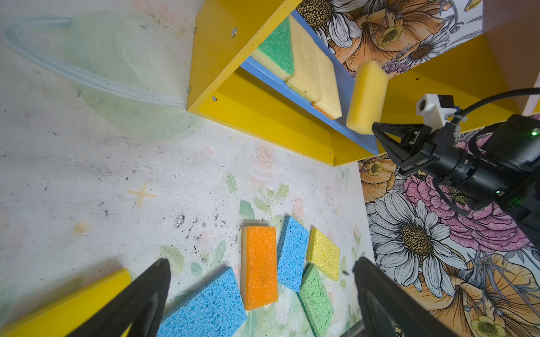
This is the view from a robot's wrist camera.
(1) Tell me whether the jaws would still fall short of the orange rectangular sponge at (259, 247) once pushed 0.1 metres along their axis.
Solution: Yes.
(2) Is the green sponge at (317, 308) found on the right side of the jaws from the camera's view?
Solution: Yes.
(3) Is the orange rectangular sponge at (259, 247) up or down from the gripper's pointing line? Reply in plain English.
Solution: For pointing at the orange rectangular sponge at (259, 247), the required vertical shift in the gripper frame is down.
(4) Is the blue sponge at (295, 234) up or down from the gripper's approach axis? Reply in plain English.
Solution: In the gripper frame, the vertical direction toward the blue sponge at (295, 234) is down.
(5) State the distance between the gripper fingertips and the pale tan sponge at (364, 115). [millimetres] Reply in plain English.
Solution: The separation between the fingertips and the pale tan sponge at (364, 115) measures 327 millimetres.
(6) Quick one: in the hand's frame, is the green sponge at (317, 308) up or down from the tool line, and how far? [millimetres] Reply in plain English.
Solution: The TCP, moving up or down in the tool frame to center on the green sponge at (317, 308), needs to go 348 millimetres down.
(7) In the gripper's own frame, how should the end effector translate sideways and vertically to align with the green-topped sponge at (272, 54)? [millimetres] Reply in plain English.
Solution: The alignment correction needed for the green-topped sponge at (272, 54) in the gripper's frame is 15 millimetres to the right and 94 millimetres up.
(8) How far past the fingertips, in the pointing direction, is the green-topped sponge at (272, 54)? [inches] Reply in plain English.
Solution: For the fingertips to be even with the green-topped sponge at (272, 54), the arm must advance 8 inches.
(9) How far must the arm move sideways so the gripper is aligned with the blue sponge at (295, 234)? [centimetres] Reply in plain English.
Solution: The left-right offset of the blue sponge at (295, 234) with respect to the end effector is 7 centimetres to the right.
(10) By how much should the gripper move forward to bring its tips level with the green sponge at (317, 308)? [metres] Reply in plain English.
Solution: The along-axis distance from the fingertips to the green sponge at (317, 308) works out to 0.17 metres.
